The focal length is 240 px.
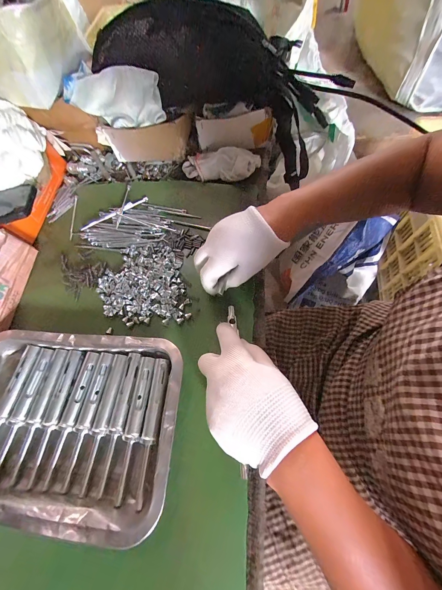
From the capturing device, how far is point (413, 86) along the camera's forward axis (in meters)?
0.91

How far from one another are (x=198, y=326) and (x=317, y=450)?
7.17 inches

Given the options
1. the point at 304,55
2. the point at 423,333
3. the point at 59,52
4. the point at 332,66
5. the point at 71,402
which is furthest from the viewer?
the point at 332,66

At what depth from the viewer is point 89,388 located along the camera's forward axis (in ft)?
0.93

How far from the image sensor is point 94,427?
0.26m

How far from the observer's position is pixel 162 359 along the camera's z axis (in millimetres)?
286

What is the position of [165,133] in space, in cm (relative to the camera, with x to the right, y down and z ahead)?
(-8.9, -26.0, 38.6)

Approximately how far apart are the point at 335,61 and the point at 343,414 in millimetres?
1770

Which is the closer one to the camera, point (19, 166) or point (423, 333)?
point (423, 333)

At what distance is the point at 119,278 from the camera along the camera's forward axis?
348 mm

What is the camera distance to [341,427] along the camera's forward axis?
31.5 centimetres

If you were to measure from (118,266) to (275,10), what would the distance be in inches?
30.47

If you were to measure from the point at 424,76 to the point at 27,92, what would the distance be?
1245 millimetres

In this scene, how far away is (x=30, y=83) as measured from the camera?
12.79 inches

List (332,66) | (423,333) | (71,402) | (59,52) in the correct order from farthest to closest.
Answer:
(332,66) > (59,52) > (71,402) > (423,333)

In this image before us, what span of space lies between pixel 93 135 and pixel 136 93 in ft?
0.43

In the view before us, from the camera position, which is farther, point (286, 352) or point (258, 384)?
point (286, 352)

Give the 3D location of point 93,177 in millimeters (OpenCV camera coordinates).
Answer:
(-235, -217, 444)

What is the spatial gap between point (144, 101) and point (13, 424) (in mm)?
454

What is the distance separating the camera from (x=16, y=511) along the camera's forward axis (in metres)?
0.23

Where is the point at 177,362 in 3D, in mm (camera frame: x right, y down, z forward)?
(-51, 78, 277)

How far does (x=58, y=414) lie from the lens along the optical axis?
275 mm

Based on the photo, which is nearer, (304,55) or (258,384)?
(258,384)
